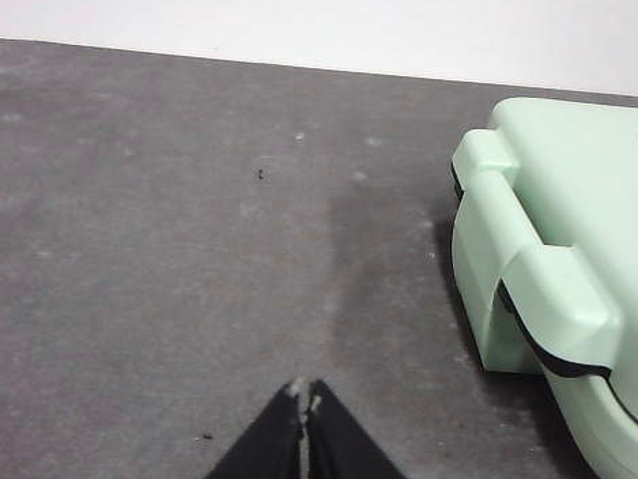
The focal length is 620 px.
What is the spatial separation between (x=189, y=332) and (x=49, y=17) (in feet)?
1.641

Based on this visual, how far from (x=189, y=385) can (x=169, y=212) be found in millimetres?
153

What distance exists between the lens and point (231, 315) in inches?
12.52

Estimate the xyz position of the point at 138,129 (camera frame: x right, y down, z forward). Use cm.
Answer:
(-14.7, -8.9, 50.0)

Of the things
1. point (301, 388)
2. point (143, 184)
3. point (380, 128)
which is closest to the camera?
point (301, 388)

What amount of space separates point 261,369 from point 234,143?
25.5cm

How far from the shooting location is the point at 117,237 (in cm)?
36.8

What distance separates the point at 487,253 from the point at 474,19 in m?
0.464

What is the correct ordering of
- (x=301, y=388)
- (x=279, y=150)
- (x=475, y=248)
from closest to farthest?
(x=301, y=388) → (x=475, y=248) → (x=279, y=150)

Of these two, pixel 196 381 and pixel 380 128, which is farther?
pixel 380 128

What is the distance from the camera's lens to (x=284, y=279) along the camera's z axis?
34.8 centimetres

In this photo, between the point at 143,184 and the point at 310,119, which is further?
the point at 310,119

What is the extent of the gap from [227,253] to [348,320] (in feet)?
0.287

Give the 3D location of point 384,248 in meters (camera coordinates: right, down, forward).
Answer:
(0.041, 0.006, 0.386)

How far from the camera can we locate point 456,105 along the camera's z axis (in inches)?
24.46

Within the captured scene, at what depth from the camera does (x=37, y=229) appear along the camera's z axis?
14.43 inches

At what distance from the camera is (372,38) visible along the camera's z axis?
0.678 metres

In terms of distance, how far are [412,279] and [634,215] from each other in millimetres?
129

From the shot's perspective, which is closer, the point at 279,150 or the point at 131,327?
the point at 131,327

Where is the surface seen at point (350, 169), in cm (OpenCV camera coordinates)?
(2.4, -5.4, 47.8)

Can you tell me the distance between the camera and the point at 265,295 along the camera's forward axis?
0.334 meters

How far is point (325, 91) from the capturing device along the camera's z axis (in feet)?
2.047

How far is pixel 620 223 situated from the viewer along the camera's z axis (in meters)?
0.255
